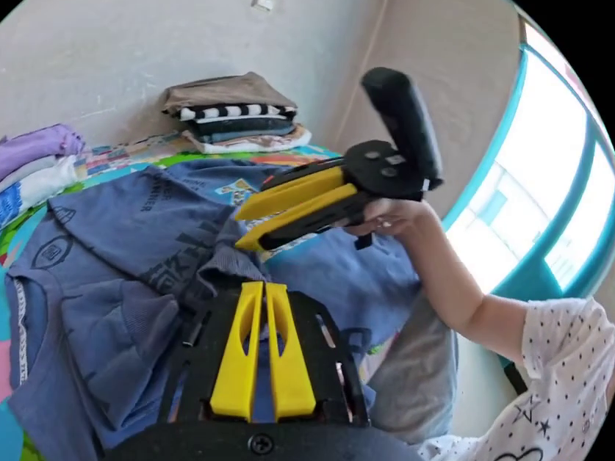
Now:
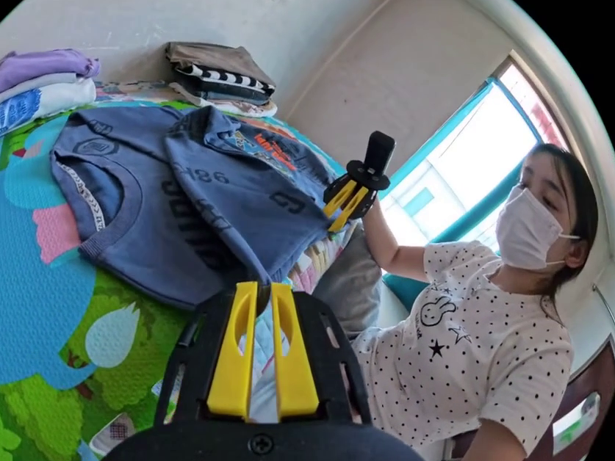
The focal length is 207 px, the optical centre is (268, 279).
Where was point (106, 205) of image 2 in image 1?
[29, 349]
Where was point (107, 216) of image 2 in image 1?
[29, 362]
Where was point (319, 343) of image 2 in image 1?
on the gripper
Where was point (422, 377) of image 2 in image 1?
out of view
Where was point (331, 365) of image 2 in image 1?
on the gripper
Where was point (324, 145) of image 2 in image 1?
hidden
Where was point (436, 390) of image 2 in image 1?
out of view
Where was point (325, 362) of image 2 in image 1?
on the gripper
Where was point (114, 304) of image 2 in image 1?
out of view
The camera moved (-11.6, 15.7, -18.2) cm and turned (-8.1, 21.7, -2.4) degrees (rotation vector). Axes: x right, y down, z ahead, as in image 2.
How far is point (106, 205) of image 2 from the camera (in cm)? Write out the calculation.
In image 1: (29, 349)
Lens distortion: too large to triangulate
Estimated depth ≈ 21.2 cm
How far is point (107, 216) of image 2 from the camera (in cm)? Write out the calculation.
In image 1: (29, 362)
Lens distortion: too large to triangulate
Estimated depth ≈ 20.6 cm
